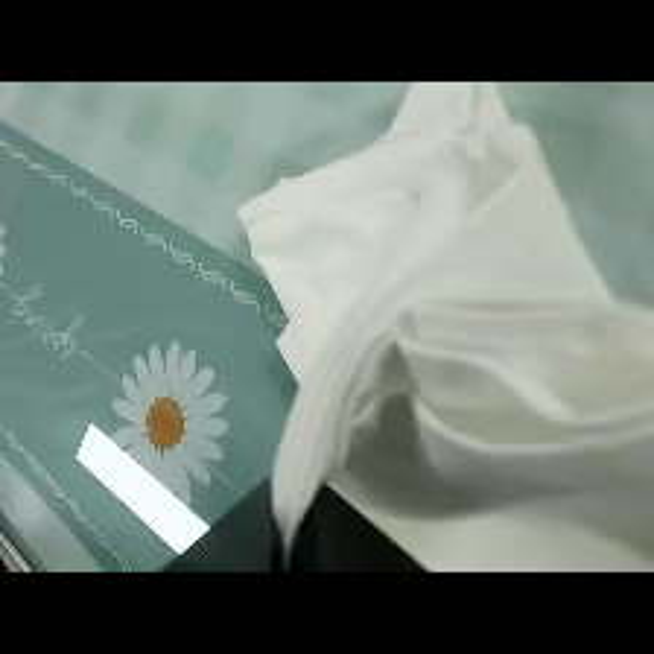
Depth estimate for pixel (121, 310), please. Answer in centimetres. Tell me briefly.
It's roughly 50.5 cm from the lens.
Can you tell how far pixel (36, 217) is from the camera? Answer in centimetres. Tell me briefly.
It's 56.6 cm away.
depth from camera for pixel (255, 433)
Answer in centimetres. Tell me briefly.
Close to 43.2 cm.
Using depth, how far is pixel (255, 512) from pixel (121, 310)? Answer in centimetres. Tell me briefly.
Looks like 36.6 cm.
